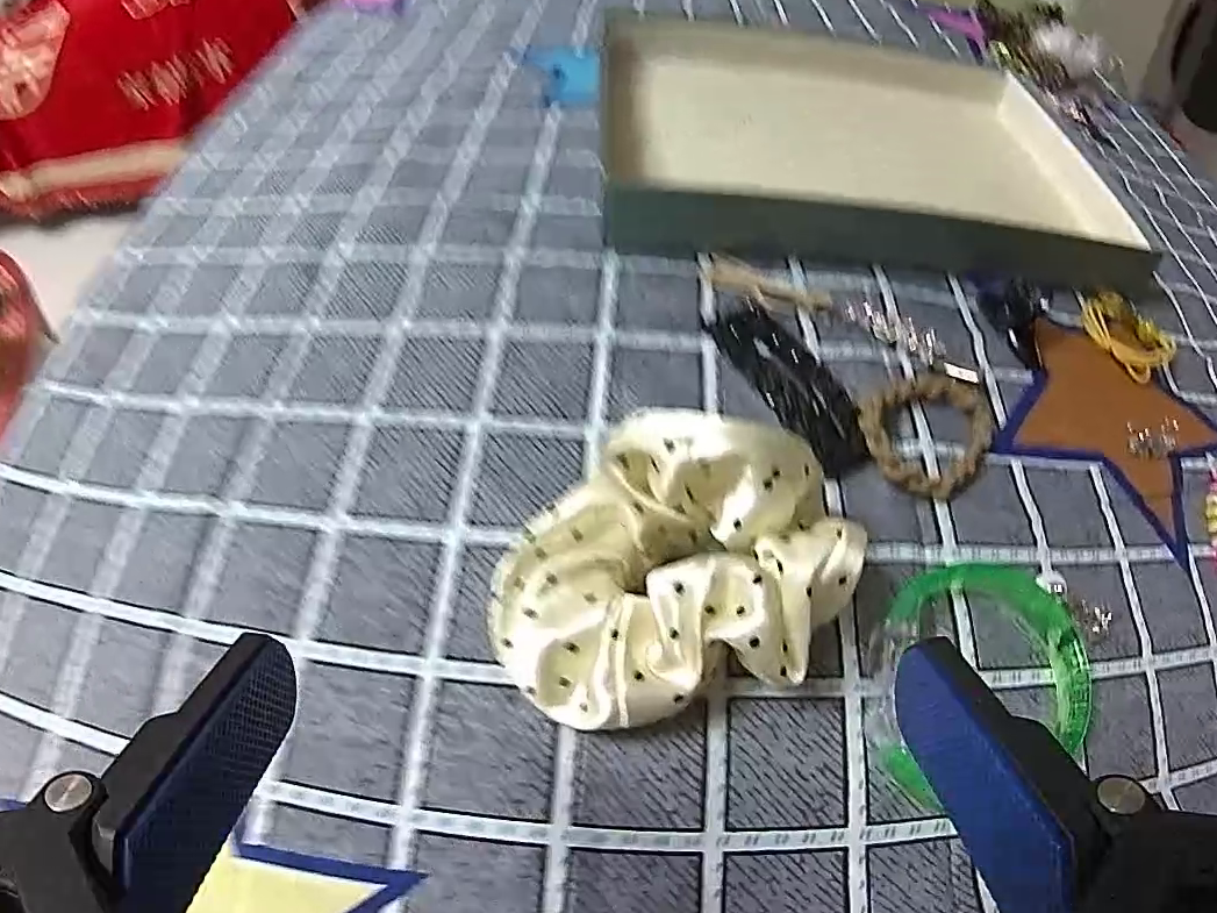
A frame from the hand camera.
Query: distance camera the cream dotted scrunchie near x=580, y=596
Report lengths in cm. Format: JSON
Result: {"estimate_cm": 18.1}
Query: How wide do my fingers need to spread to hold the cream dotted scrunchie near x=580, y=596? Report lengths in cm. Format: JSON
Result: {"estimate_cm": 9.5}
